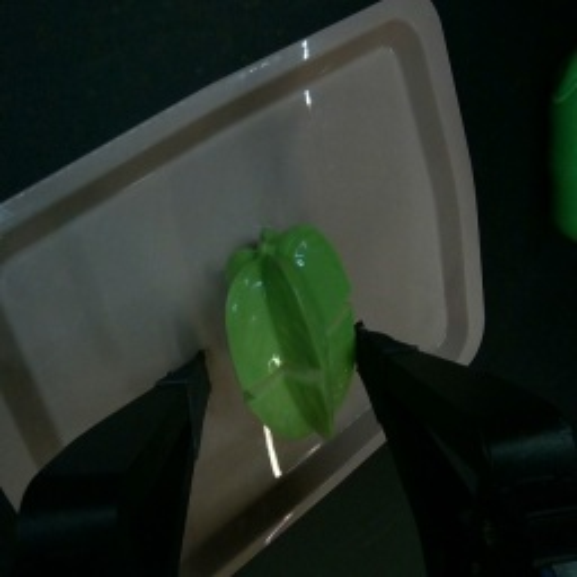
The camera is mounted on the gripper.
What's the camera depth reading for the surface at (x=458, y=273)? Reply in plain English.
Depth: 0.189 m.

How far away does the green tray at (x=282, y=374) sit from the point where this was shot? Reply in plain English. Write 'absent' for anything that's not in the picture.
absent

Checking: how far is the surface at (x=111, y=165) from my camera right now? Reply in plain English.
About 0.123 m.

